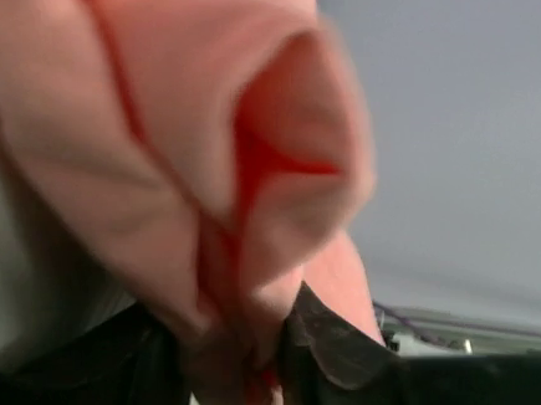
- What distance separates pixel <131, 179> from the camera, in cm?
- around 8.9 cm
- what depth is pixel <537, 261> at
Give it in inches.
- around 33.0 in
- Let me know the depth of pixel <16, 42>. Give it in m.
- around 0.075 m
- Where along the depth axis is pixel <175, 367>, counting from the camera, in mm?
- around 103 mm
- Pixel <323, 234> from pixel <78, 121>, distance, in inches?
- around 2.0 in
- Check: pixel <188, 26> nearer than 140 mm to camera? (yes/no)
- yes
